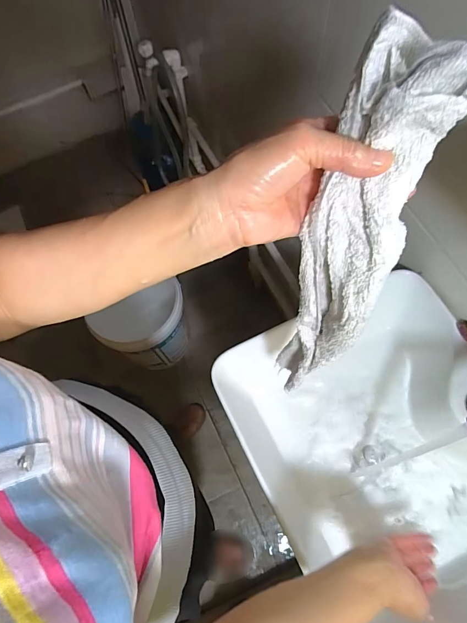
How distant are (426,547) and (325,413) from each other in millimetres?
235

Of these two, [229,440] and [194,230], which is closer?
[194,230]

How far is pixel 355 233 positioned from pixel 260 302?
4.096 feet

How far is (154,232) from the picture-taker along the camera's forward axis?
28.1 cm

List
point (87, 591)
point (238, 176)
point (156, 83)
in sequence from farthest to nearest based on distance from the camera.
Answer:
point (156, 83)
point (238, 176)
point (87, 591)

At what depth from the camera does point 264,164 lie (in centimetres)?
25.2

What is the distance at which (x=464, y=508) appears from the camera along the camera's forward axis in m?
0.519

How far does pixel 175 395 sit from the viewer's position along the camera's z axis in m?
1.360

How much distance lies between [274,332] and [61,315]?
33.1 centimetres

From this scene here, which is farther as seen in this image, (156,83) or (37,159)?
(37,159)

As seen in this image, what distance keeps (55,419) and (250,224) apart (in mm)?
198

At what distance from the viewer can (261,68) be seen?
1290 mm

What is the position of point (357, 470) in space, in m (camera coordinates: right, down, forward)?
(0.203, 0.262, 0.558)

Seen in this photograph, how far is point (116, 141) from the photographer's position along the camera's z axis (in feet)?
6.084

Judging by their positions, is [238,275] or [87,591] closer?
[87,591]

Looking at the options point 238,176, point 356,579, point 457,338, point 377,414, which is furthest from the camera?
point 377,414

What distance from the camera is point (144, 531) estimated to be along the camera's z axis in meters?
0.297

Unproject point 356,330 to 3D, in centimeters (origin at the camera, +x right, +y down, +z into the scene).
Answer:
(11.0, 1.9, 32.2)

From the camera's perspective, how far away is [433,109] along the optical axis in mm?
223

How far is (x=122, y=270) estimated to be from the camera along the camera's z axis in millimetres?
297

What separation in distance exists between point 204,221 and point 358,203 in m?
0.110

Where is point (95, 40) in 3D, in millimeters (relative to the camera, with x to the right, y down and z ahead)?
(-539, -1038, 1598)

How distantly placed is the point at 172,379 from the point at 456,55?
1287 millimetres
